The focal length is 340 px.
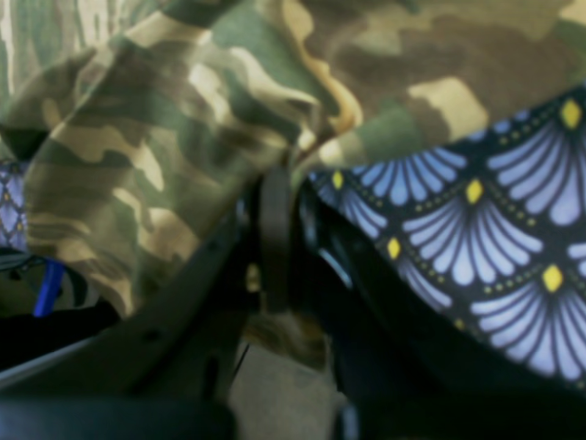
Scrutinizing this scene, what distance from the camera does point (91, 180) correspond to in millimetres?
166

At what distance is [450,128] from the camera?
9.1cm

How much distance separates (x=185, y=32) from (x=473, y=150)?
0.368 ft

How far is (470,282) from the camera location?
9.2cm

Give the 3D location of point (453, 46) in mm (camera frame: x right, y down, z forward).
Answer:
(43, -47, 90)

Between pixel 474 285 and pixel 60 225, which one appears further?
pixel 60 225

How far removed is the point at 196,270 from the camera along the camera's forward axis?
75 mm

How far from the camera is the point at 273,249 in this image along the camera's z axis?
92mm

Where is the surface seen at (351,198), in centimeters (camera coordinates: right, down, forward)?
(1.8, -0.7, 10.5)

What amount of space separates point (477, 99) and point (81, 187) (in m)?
0.176

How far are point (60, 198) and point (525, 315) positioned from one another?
20.4 cm

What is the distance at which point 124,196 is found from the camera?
0.161 meters

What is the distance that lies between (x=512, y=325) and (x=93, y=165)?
18.0cm

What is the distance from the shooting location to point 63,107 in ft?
0.530

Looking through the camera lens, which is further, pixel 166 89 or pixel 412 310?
pixel 166 89

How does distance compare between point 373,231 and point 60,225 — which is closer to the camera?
point 373,231

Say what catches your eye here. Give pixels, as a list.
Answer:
- T-shirt (142, 140)

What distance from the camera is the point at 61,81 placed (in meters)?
0.158
